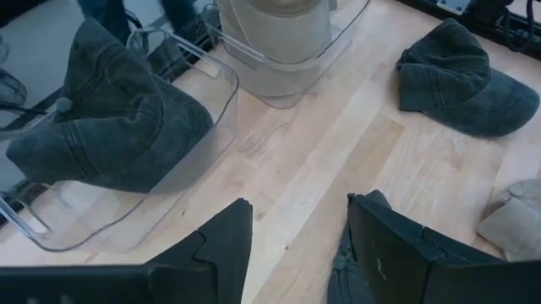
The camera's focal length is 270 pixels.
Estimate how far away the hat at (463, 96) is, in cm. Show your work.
Actual span ≈ 19.7 cm
Edges: (410, 48), (505, 134)
Span in the image = sqrt((505 - 410)^2 + (134 - 48)^2) = 128 px
Distance = focal length * actual span / span in the image = 270 * 19.7 / 128 = 41.6 cm
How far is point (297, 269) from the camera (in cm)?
32.4
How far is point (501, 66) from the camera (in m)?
0.491
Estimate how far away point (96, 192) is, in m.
0.359
